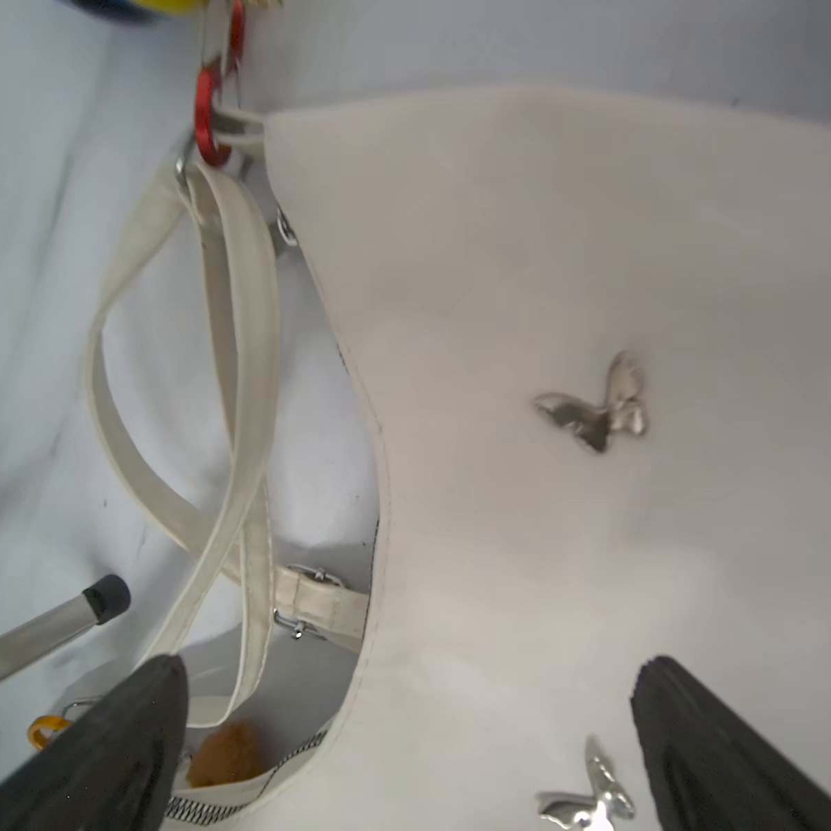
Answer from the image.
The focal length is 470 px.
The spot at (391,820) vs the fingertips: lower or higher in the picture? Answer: lower
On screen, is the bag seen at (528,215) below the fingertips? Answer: no
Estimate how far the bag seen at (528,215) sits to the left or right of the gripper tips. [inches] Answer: 1.2in to the right
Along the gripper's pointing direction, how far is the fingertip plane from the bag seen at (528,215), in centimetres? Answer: 7.5cm
